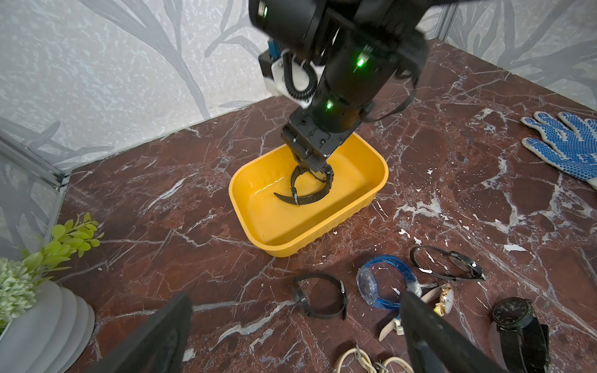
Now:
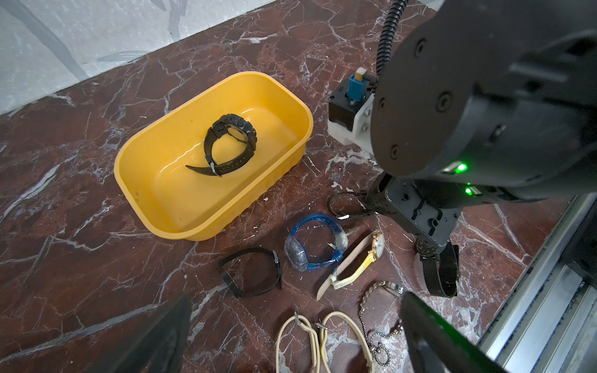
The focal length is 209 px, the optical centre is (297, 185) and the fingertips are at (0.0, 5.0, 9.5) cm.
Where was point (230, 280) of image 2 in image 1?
[302, 297]
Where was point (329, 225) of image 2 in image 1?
[402, 272]
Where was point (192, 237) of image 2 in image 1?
[275, 252]
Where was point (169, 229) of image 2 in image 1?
[260, 241]
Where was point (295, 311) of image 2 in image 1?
[357, 345]
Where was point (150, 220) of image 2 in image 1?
[249, 231]
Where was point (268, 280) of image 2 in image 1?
[332, 307]
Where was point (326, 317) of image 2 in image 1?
[386, 360]
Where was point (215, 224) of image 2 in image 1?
[295, 245]
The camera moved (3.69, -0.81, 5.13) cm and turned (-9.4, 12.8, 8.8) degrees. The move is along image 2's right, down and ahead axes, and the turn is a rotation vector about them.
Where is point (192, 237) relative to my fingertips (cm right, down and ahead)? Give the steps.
Same point in image 1: (275, 252)
Lens distortion: small
Without the rotation = (275, 252) rotated by (9.4, -12.8, -8.8) degrees = (236, 224)
Shift in x = 236 - 192 = 44 px
Pixels from centre = 236 - 297 = -61 px
Depth = (focal length * move right - pixels from centre * move ahead) / shift = (209 * 3.69 - (-61) * 5.13) / 44 = (771.21 - (-312.93)) / 44 = 1084.14 / 44 = 24.6 cm
Right of the camera: about -12.2 cm
Down from the camera: about 5.6 cm
From the fingertips = (right, down, depth) - fingertips = (-12.2, 5.6, 24.6) - (0.0, 5.0, 9.5) = (-12.2, 0.6, 15.1) cm
Would the fingertips close on that exact spot? no
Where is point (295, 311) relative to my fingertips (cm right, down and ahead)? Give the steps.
Same point in image 1: (357, 345)
Lens distortion: small
Without the rotation = (357, 345) rotated by (9.4, -12.8, -8.8) degrees = (323, 285)
Shift in x = 323 - 295 = 28 px
Pixels from centre = 323 - 297 = 26 px
Depth = (focal length * move right - pixels from centre * move ahead) / shift = (209 * 3.69 - 26 * 5.13) / 28 = (771.21 - 133.38) / 28 = 637.83 / 28 = 22.8 cm
Right of the camera: about -0.1 cm
Down from the camera: about 12.9 cm
From the fingertips = (right, down, depth) - fingertips = (-0.1, 12.9, 22.8) - (0.0, 5.0, 9.5) = (-0.1, 7.9, 13.3) cm
Would the fingertips close on that exact spot? no
